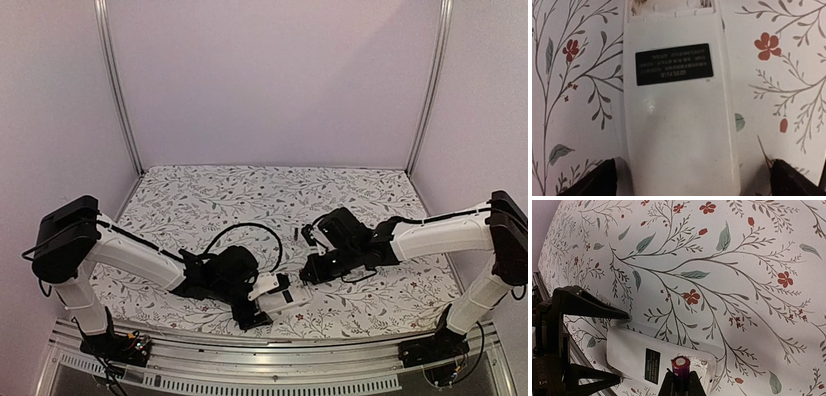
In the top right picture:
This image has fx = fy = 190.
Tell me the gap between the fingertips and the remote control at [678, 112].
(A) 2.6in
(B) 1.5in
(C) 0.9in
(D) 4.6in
(B)
